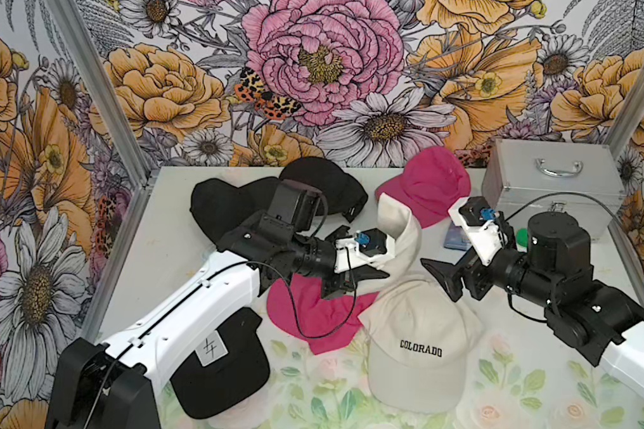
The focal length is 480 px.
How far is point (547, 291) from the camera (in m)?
0.600
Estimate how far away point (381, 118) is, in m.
1.149
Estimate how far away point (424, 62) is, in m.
1.038
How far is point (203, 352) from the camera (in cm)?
87.6
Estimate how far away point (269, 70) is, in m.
1.050
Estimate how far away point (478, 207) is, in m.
0.620
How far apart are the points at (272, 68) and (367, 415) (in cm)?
73.1
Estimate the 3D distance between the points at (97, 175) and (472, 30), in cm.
87.0
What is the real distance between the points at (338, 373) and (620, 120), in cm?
88.0
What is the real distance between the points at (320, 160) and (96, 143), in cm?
51.9
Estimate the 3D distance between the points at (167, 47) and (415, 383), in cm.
84.0
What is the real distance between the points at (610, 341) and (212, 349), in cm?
65.2
